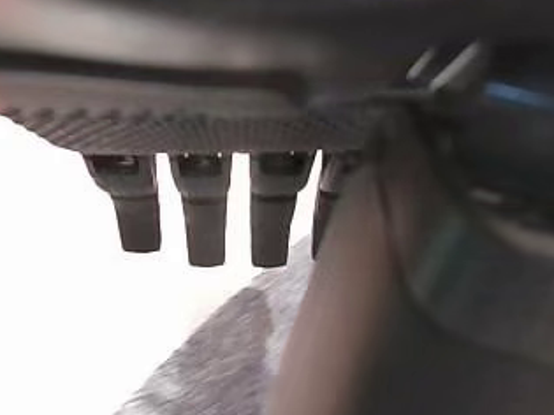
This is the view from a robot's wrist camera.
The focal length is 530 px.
From the viewpoint of this photo, the point at (459, 299) is two inches away.
Between the point at (208, 213) and the point at (208, 375), the object deeper in the scene is the point at (208, 375).
Measured in 3D, the distance from the point at (459, 299) to the point at (208, 213) is five inches.
The depth at the point at (81, 29) is two inches.
The point at (252, 308) has a depth from the camera of twenty-three inches.
The point at (58, 401) appears at a camera distance of twenty inches.
